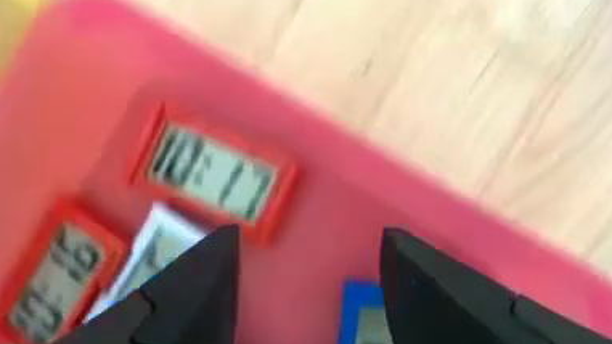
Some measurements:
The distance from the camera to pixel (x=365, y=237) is twenty centimetres.
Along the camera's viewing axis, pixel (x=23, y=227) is nineteen centimetres out.
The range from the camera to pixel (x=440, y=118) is twenty centimetres.
